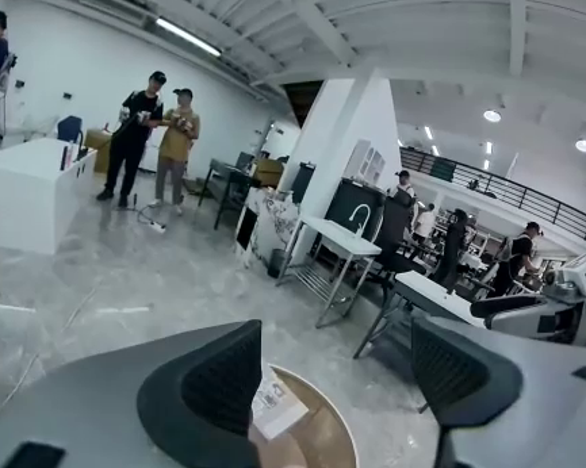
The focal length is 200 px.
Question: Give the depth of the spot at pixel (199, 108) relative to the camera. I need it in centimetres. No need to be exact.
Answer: 399 cm.

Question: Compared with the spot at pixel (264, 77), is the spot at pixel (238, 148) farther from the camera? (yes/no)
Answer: Yes.

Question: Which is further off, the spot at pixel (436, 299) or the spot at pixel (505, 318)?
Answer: The spot at pixel (436, 299).

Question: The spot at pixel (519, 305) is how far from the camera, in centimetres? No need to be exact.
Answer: 16 cm.

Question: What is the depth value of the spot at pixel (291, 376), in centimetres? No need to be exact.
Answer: 71 cm.

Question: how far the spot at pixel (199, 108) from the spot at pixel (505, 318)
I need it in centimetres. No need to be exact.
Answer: 530 cm.

